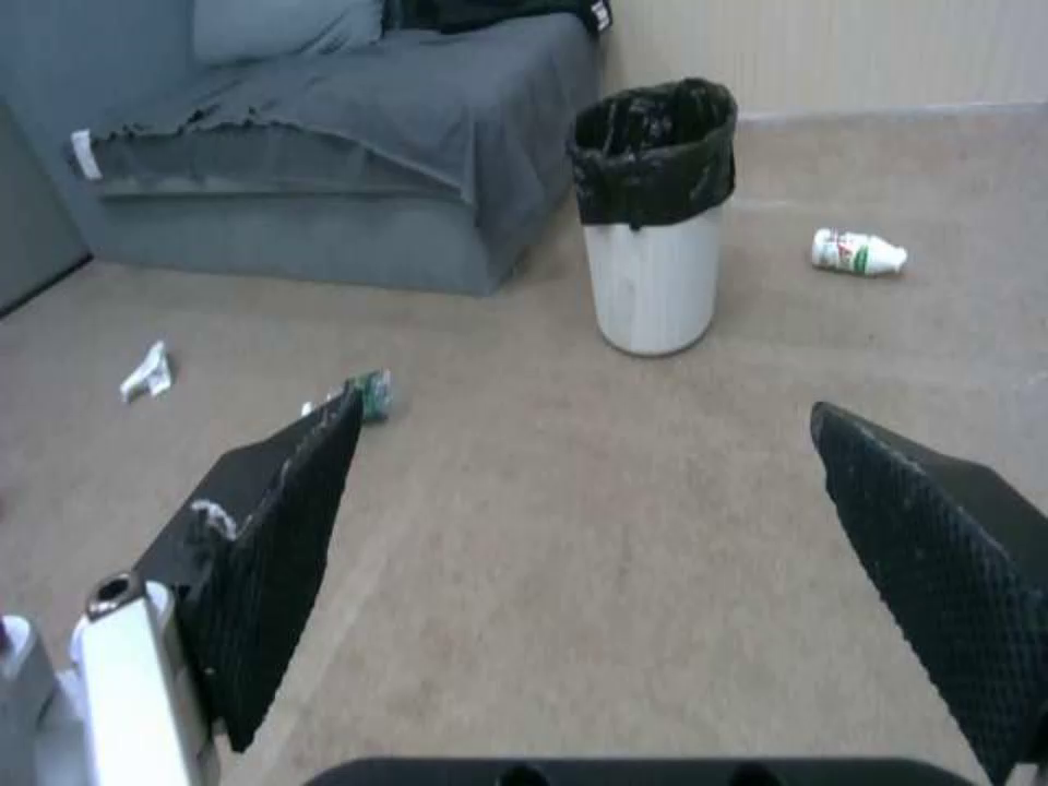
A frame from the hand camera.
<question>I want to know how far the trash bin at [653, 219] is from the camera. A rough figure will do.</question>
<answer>74 cm</answer>
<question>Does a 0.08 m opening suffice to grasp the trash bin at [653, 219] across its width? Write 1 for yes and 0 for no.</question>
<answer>0</answer>
